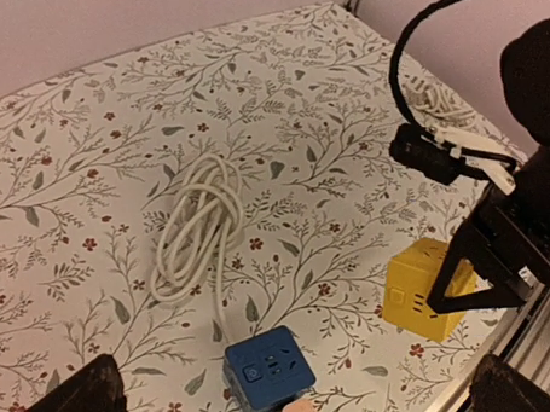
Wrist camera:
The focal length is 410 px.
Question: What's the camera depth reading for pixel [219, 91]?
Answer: 63.5 cm

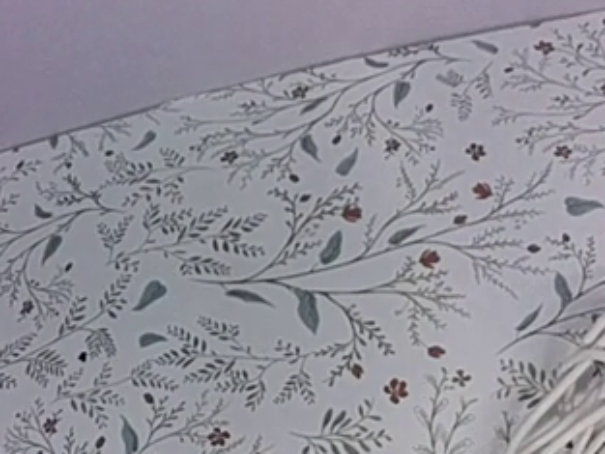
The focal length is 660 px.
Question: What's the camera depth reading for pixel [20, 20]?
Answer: 52.0 cm

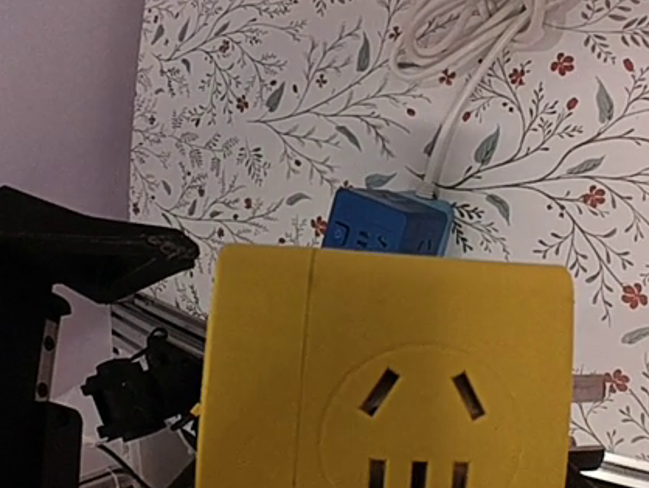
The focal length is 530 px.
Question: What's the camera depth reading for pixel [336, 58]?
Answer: 45.8 cm

